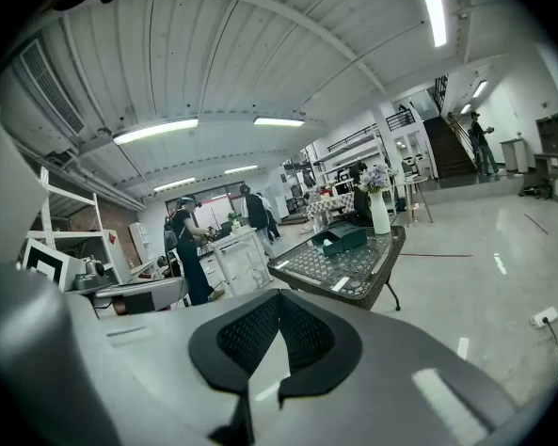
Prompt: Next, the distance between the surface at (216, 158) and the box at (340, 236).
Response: About 4.30 m, straight-line.

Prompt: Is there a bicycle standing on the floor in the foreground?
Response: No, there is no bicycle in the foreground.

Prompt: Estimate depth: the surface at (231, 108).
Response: It's roughly 2.05 m from the lens.

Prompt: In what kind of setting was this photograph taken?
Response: A large indoor workshop or laboratory space

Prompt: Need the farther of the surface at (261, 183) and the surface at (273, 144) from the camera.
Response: The surface at (261, 183) is deeper.

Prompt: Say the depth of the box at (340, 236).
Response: About 0.72 m.

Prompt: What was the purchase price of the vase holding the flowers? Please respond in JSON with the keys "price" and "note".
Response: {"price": null, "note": "The purchase price of the vase cannot be determined from the photograph."}

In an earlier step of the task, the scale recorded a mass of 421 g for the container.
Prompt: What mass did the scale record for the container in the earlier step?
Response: 421 g

